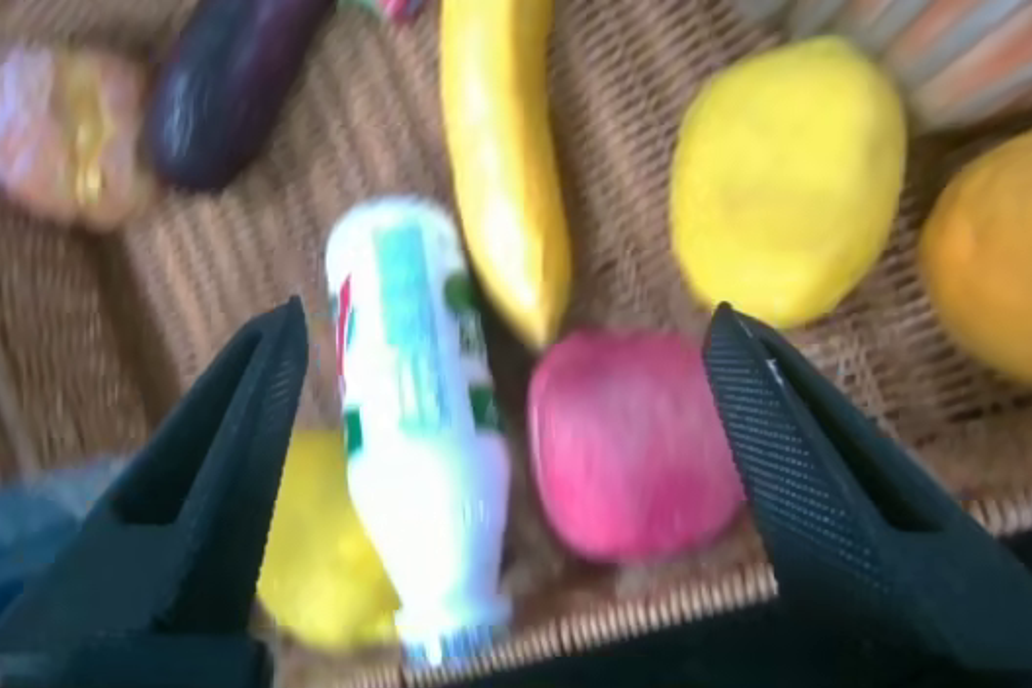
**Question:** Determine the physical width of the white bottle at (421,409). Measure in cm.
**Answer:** 4.8 cm

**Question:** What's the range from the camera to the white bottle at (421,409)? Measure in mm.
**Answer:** 187 mm

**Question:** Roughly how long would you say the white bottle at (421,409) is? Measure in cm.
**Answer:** 14.7 cm

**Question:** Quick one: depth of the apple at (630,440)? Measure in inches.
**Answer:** 6.7 in

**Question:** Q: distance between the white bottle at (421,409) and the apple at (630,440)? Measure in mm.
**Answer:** 60 mm

